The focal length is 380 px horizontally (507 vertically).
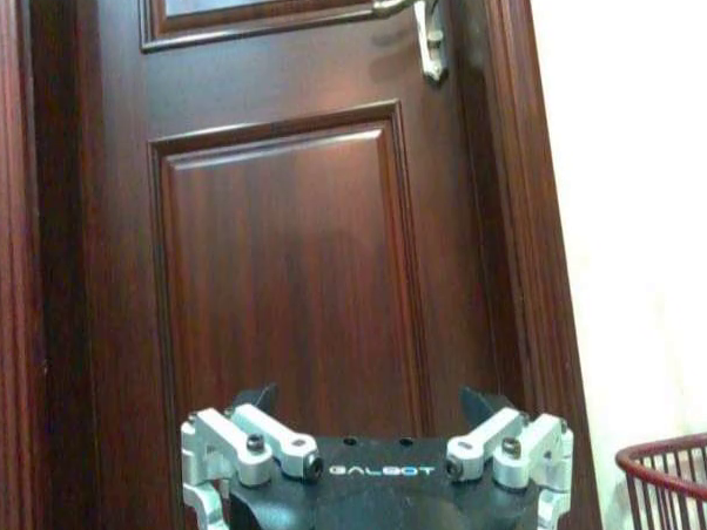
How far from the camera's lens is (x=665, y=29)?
597mm

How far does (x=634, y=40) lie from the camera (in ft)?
1.953

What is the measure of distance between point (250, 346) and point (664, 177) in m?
0.679

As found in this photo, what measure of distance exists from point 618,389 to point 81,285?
851 millimetres

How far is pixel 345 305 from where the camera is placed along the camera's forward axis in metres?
0.656

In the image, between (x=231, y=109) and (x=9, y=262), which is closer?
(x=9, y=262)

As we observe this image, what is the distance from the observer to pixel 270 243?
0.664 meters

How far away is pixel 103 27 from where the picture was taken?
0.688 m

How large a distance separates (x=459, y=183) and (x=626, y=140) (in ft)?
0.815

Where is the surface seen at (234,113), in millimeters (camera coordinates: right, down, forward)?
(-213, -203, 681)

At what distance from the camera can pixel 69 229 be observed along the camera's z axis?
0.620 metres

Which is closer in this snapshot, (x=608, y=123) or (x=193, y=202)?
(x=608, y=123)

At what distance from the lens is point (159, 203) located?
665 millimetres

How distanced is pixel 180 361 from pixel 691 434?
787 mm

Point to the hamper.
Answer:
(674, 467)

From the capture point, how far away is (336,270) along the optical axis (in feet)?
2.170

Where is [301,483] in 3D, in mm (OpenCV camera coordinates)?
(-18, 57, 132)
